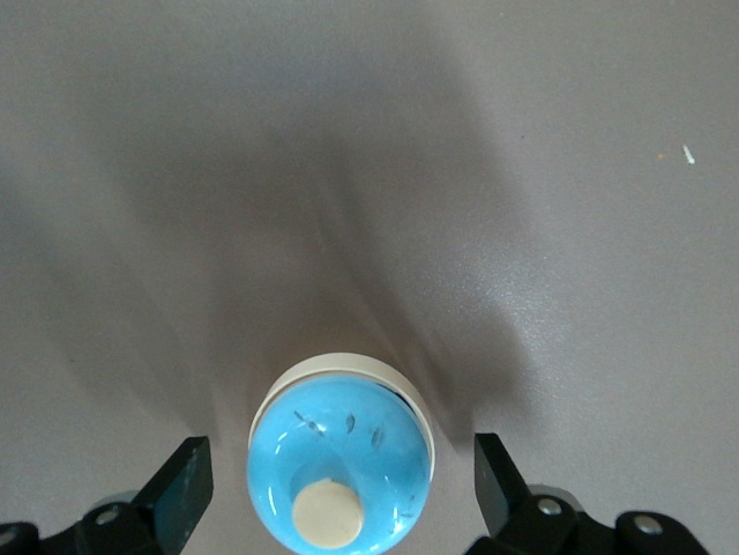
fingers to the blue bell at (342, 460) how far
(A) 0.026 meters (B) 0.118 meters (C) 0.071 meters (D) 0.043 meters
D
